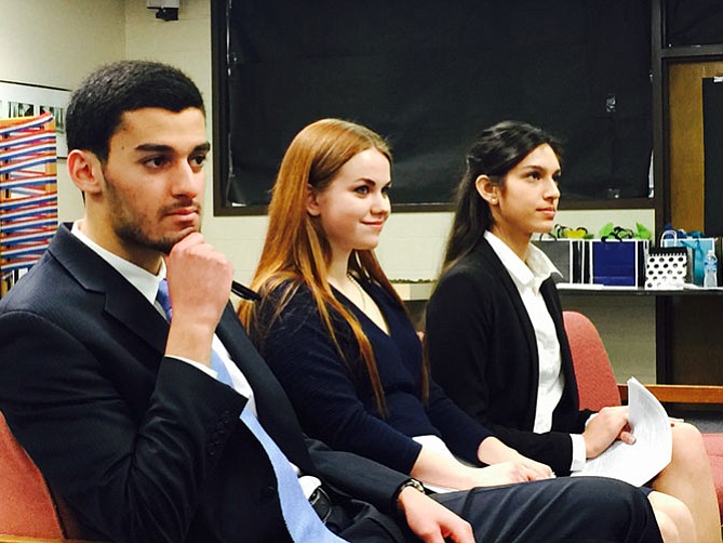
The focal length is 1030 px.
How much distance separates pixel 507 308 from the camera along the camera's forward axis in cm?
234

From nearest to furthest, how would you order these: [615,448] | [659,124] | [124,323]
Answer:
[124,323] → [615,448] → [659,124]

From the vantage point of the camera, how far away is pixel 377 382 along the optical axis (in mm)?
1954

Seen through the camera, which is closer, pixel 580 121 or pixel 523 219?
pixel 523 219

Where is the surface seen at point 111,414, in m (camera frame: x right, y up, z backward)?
(-0.32, -0.19, -1.34)

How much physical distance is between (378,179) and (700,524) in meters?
0.96

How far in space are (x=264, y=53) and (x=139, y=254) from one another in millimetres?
4662

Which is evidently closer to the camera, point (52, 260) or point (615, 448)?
point (52, 260)

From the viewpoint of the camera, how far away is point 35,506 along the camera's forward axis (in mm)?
1457

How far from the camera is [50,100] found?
226 inches

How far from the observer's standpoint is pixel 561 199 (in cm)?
554

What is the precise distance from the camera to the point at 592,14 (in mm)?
5434

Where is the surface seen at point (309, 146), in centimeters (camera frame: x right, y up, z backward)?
(-10, 25, -204)

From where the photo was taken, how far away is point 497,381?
231 cm

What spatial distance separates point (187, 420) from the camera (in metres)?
1.33

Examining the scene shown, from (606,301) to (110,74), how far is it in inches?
173

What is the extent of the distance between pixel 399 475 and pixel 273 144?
440 centimetres

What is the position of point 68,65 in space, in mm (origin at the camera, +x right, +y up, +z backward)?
(-1674, 1177, -5905)

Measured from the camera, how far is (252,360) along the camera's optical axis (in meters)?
1.65

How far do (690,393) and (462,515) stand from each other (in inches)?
53.5

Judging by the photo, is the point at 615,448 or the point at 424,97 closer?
the point at 615,448

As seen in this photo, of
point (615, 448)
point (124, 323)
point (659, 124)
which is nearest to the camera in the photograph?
point (124, 323)

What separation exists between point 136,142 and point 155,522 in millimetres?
518
